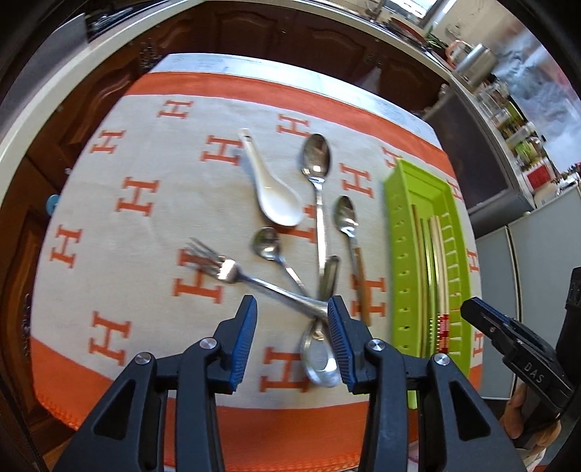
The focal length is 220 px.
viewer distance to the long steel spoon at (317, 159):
25 centimetres.
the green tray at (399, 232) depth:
24 centimetres.
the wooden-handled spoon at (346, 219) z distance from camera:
24 centimetres.
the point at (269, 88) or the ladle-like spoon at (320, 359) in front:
The ladle-like spoon at (320, 359).
